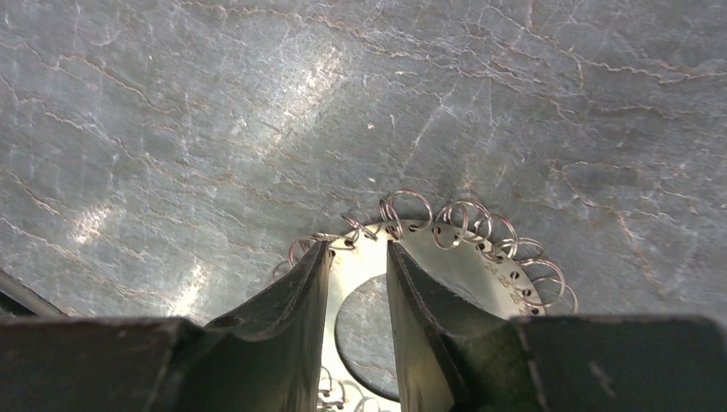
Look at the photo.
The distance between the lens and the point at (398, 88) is 0.170 m.
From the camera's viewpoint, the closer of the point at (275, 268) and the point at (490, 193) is the point at (490, 193).
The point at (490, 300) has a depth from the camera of 0.190 m.
